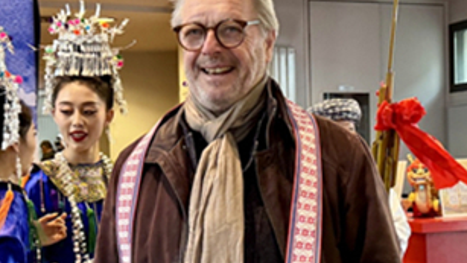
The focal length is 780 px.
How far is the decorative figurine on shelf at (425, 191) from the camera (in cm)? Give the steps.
Endpoints: (417, 159), (427, 217)
Actual size ≈ 30.0 cm
Size in the image = √((427 − 417)² + (217 − 159)²) = 59 px
Distance = focal length × actual size ÷ size in the image = 780 × 30.0 ÷ 59 = 396.6 cm
